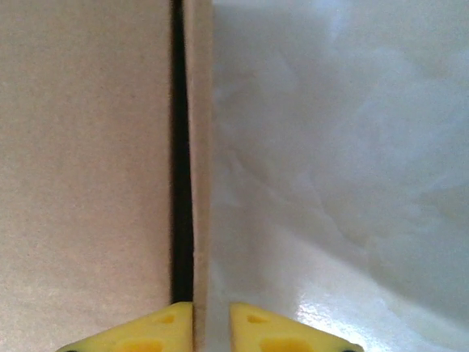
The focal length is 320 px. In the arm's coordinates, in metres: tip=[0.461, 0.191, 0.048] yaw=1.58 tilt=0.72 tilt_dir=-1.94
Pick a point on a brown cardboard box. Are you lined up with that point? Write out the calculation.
Brown cardboard box: pixel (70, 230)
Where the gripper would land if lowered vertically: (270, 276)
Error right in the image ≈ -0.087 m
Error up in the image ≈ 0.010 m
Image right, in the arm's axes = (cos(yaw), sin(yaw)) = (cos(1.58), sin(1.58)) = (-0.009, 1.000)
Image up, in the arm's axes = (-sin(yaw), cos(yaw)) = (-1.000, -0.009)
Move = error right × image right + error up × image up = -0.087 × (-0.009, 1.000) + 0.010 × (-1.000, -0.009) = (-0.009, -0.087) m
New position = tip + move = (0.461, 0.191) + (-0.009, -0.087) = (0.452, 0.104) m
Length of the move = √((-0.009)² + (-0.087)²) = 0.087 m
Lined up (within 0.02 m)? 0.087 ≥ 0.02, so no
